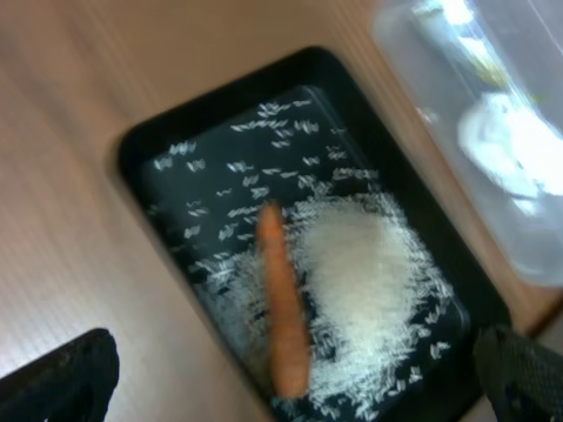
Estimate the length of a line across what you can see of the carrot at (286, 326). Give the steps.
True span ≈ 13.0 cm
Edges: (275, 204), (293, 396)
Span in the image = √((293 − 275)² + (396 − 204)²) = 193 px
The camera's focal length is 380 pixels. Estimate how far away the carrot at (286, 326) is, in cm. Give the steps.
Distance from the camera = focal length × true span / span in the image = 380 × 13.0 / 193 = 25.6 cm
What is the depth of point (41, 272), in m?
0.23
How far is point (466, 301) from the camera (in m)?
0.31
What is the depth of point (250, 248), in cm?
27.3
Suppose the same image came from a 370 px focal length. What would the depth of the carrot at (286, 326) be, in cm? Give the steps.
Distance from the camera = focal length × true span / span in the image = 370 × 13.0 / 193 = 24.9 cm
